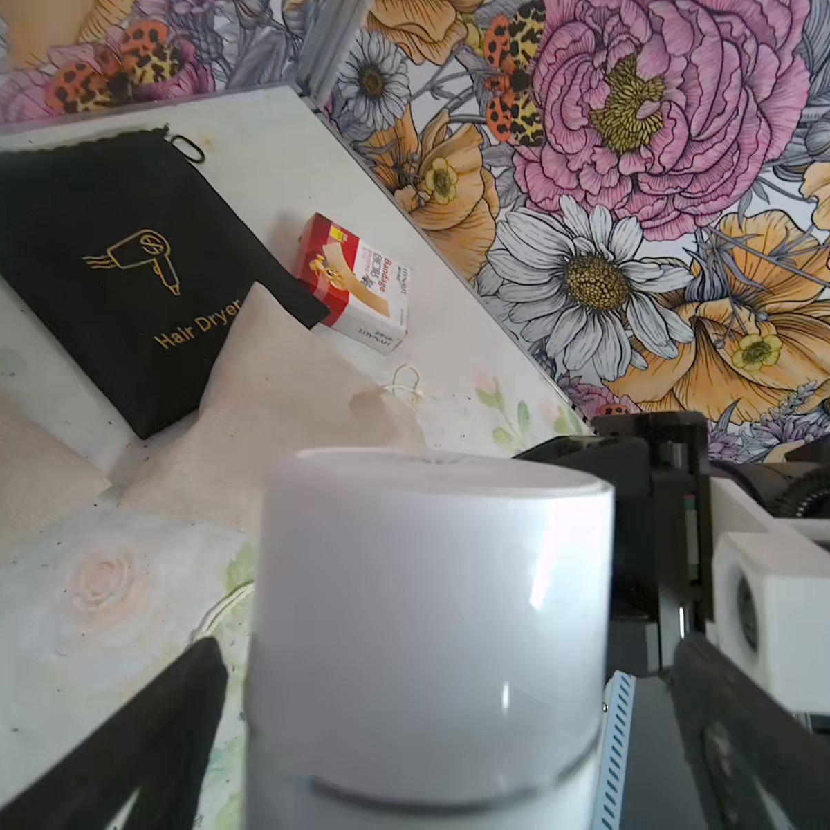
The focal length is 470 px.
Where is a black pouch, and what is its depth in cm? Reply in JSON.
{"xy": [107, 232], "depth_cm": 41.5}
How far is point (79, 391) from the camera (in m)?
0.36
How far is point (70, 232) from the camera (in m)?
0.40
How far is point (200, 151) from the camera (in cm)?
52.7
